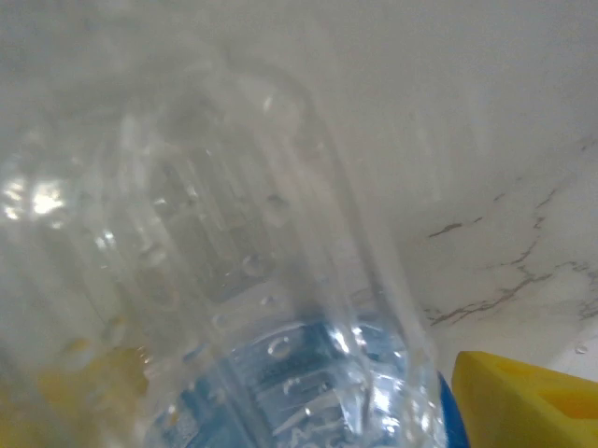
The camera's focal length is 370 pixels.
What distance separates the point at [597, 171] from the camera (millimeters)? 92 mm
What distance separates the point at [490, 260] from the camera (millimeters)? 97 mm
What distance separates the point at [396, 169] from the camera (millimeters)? 89 mm
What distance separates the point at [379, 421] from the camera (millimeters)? 100 mm
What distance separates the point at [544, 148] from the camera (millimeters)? 89 mm
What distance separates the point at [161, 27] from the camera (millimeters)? 77 mm
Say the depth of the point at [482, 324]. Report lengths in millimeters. 102 mm
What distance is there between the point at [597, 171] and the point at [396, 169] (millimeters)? 52 mm
